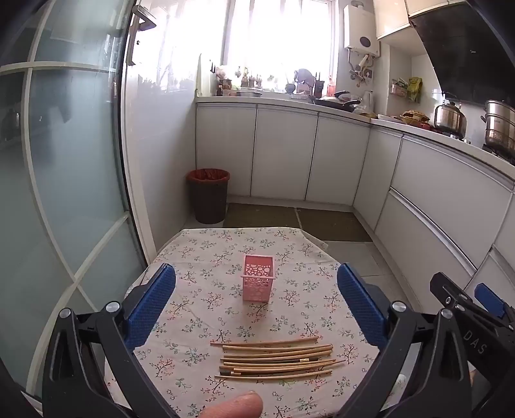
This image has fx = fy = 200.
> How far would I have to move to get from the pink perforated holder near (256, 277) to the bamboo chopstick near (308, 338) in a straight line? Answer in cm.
19.3cm
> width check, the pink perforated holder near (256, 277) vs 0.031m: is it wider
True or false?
true
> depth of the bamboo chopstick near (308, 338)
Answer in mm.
375mm
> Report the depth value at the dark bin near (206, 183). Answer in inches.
43.4in
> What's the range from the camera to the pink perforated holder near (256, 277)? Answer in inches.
16.8in
